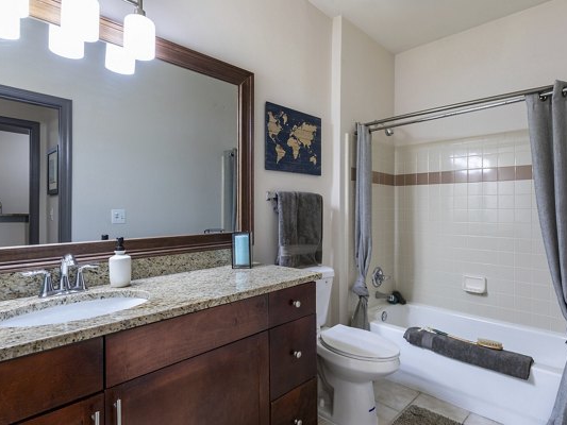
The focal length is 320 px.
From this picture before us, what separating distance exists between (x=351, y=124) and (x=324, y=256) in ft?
3.31

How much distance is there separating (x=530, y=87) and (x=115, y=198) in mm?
2711

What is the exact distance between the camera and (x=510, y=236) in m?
2.30

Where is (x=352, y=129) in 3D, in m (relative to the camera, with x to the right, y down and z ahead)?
(0.53, -0.63, 2.44)

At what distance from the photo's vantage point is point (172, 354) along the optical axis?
966mm

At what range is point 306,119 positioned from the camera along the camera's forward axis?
2169 mm

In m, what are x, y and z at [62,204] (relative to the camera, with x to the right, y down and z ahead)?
(-0.84, -0.03, 1.27)

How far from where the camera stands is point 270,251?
1977mm

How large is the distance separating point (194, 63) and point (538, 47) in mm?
2327

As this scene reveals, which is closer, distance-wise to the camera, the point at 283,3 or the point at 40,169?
the point at 40,169

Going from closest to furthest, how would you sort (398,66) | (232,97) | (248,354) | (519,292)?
(248,354) → (232,97) → (519,292) → (398,66)

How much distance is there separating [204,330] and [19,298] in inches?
25.4

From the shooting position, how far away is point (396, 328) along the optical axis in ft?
7.21

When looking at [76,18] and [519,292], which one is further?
[519,292]

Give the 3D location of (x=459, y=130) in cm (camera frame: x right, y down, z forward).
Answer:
(141, -66, 256)

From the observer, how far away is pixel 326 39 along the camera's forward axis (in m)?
2.33

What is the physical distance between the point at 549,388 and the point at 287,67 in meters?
2.28

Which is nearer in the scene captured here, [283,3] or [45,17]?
[45,17]

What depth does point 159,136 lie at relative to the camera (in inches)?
60.4

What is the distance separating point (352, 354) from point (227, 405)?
29.8 inches

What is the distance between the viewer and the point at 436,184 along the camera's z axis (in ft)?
8.73

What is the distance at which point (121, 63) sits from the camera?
1.39 metres

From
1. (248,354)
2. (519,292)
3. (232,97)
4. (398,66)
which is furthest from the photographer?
(398,66)
